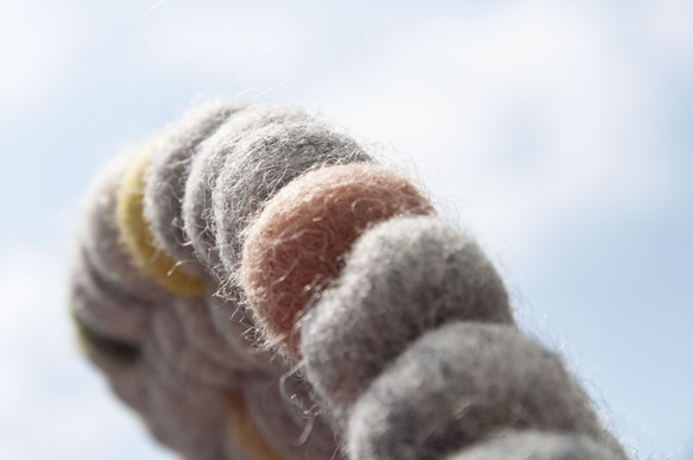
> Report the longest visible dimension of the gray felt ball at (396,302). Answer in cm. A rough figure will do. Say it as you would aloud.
Two centimetres
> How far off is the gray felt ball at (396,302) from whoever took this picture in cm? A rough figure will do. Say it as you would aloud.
Eleven centimetres
